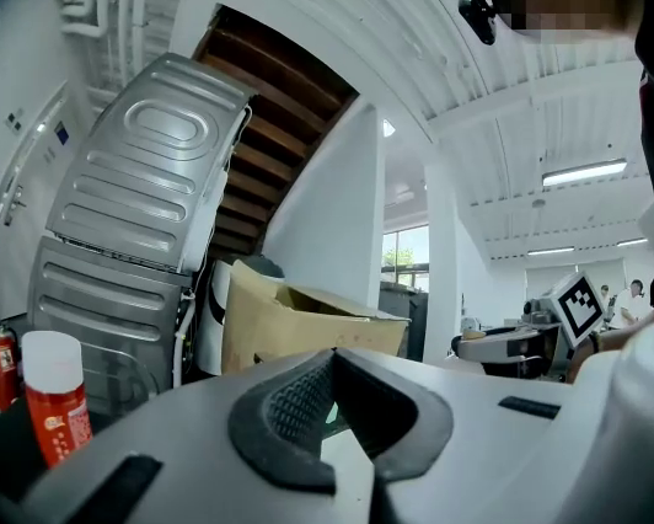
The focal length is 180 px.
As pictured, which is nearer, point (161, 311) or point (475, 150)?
point (161, 311)

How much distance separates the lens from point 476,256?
14.522 feet

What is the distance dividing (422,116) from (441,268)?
1407 mm

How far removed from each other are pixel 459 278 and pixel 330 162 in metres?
1.556

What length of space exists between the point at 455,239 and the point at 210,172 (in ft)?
5.795

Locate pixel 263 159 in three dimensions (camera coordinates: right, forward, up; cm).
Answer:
(-59.9, 157.4, 97.2)

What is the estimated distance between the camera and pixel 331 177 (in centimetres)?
154.0

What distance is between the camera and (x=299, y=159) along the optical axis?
1673mm

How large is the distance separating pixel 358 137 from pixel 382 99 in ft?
1.237

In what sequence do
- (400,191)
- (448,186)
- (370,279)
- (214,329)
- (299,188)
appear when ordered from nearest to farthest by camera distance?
1. (370,279)
2. (214,329)
3. (448,186)
4. (299,188)
5. (400,191)

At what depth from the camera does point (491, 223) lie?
123.28 inches

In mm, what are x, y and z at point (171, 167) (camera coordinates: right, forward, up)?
(-502, 457, 303)

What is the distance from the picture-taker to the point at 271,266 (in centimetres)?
138.8

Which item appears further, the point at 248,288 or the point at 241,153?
the point at 241,153

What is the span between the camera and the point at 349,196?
1.275 meters

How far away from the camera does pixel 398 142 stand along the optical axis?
6.189 feet

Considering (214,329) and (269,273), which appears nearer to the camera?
(214,329)

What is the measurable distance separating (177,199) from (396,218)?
368.2 cm

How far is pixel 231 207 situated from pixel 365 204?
145.1cm

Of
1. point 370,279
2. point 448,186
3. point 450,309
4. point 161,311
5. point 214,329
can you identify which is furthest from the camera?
point 448,186

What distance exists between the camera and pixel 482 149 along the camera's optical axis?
63.96 inches

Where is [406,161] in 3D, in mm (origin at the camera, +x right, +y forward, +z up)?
(1057, 2189, 1340)

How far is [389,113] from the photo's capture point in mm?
1289
